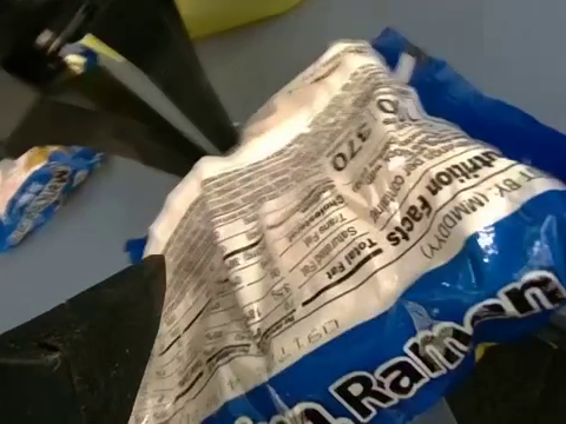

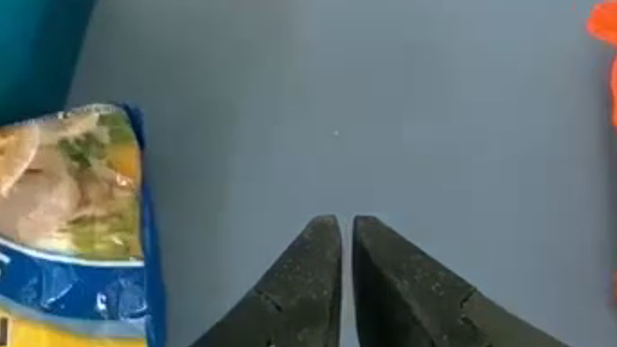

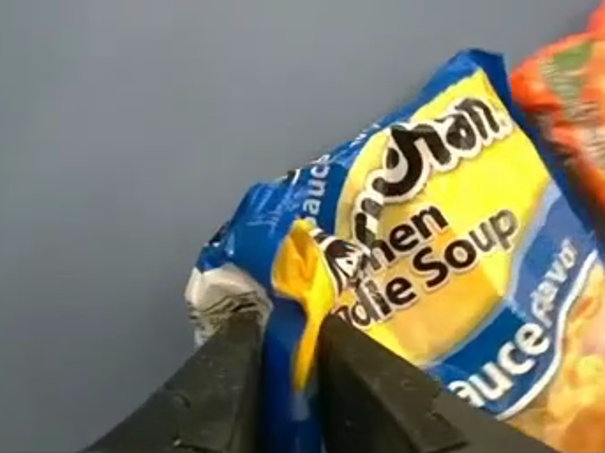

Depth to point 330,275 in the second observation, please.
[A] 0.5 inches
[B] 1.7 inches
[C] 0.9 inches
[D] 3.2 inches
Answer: D
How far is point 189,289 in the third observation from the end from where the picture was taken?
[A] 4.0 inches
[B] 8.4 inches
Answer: A
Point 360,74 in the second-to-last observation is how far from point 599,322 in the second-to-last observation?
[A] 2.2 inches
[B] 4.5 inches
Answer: B
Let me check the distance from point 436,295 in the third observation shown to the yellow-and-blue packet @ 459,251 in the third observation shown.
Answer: 0.4 inches
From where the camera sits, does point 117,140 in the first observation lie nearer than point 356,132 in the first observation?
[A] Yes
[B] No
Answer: B
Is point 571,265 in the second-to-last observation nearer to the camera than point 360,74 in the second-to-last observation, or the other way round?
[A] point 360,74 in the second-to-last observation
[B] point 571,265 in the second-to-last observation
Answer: B
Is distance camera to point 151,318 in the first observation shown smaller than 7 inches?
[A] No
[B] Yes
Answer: B
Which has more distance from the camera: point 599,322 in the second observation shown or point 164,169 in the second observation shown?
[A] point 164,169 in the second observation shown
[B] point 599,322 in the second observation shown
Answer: A
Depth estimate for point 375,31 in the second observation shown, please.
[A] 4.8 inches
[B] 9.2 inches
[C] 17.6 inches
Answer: B
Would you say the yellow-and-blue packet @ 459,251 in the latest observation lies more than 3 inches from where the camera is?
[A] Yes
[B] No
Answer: A
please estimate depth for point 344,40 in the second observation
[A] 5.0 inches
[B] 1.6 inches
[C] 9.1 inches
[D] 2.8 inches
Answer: C
